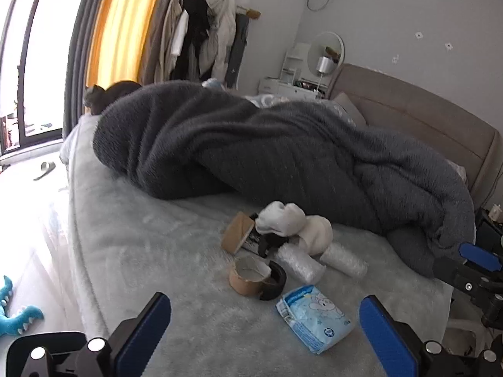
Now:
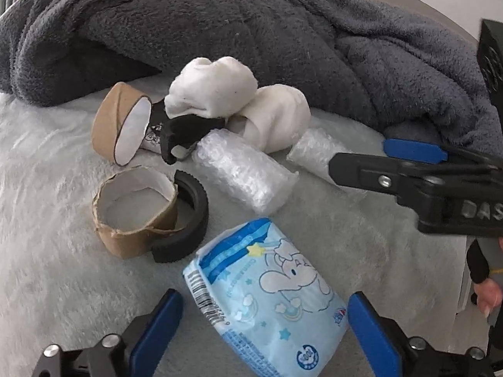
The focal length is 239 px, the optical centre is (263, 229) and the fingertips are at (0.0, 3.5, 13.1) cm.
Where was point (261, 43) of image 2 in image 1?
[305, 182]
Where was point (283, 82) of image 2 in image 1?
[319, 212]
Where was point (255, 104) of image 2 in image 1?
[305, 229]
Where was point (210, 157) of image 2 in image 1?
[284, 257]
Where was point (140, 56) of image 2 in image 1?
[233, 184]
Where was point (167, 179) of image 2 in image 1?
[265, 264]
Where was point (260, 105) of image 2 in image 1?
[307, 230]
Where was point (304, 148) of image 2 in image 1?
[329, 253]
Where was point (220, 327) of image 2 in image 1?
[292, 322]
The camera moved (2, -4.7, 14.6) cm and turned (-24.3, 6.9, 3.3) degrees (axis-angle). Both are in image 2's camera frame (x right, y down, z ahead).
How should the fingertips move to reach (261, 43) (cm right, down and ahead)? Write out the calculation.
Match in image 1: (305, 182)
Lens distortion: too large to triangulate
Depth by eye ≈ 20.3 cm
Right of the camera ≈ -0.2 cm
Down from the camera ≈ -20.4 cm
From the fingertips = (right, down, depth) - fingertips = (-0.2, -20.4, 20.3) - (0.0, 3.5, 13.1) = (-0.2, -23.9, 7.2) cm
Between the fingers? no
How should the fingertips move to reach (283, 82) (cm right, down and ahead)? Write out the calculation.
Match in image 1: (319, 212)
Lens distortion: too large to triangulate
Depth by eye ≈ 23.7 cm
Right of the camera ≈ 2.3 cm
Down from the camera ≈ -17.0 cm
From the fingertips = (right, down, depth) - fingertips = (2.3, -17.0, 23.7) - (0.0, 3.5, 13.1) = (2.3, -20.5, 10.6) cm
Between the fingers? no
